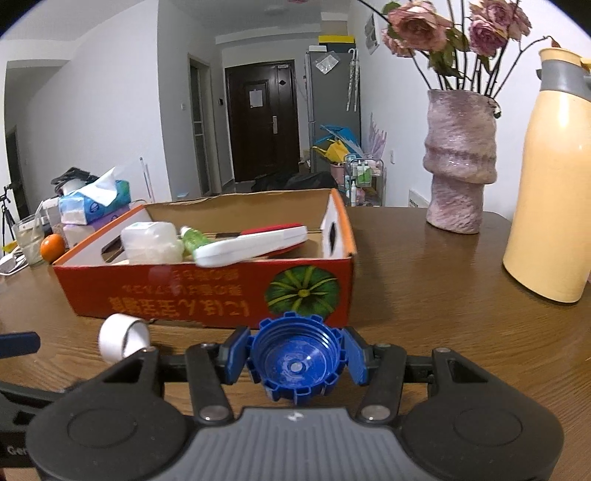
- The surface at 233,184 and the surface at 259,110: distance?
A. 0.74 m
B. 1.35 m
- B
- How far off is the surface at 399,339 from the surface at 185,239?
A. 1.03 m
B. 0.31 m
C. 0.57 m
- B
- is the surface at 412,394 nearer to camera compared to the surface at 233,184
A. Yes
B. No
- A
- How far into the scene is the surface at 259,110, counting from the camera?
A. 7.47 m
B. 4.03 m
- B
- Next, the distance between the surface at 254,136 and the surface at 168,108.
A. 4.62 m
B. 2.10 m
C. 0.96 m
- B
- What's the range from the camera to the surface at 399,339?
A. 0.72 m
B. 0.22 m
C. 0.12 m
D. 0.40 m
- B
